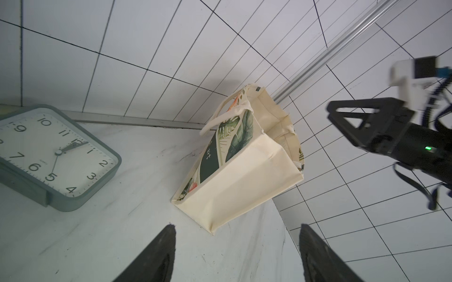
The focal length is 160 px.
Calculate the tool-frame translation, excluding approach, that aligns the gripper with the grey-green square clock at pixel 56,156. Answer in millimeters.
Left: 264 millimeters, down: 37 millimeters

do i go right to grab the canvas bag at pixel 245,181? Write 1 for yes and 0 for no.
1

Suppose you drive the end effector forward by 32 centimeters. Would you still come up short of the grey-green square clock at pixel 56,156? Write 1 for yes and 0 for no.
0

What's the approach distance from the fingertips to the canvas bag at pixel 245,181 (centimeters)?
18.5 centimeters

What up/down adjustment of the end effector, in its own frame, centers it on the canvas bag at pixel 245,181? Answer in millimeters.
Down: 120 millimeters

